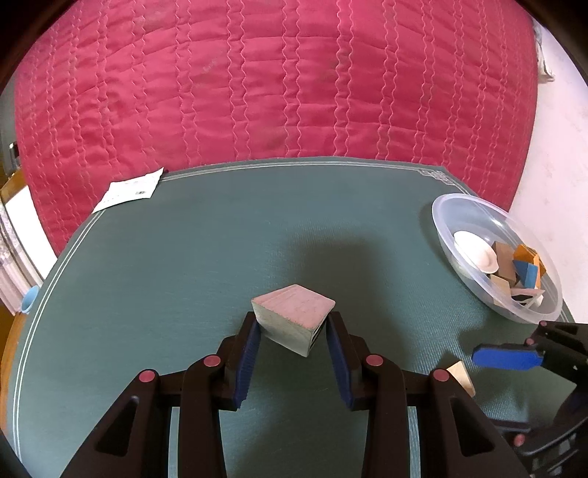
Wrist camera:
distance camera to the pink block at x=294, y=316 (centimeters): 9
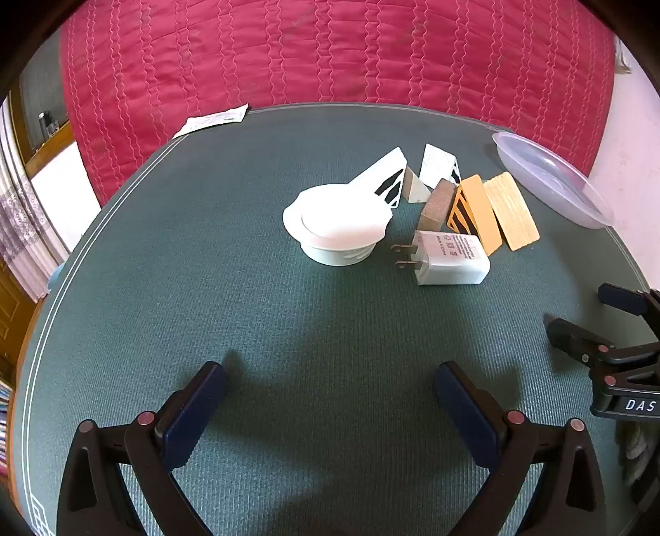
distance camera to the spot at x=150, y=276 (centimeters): 15
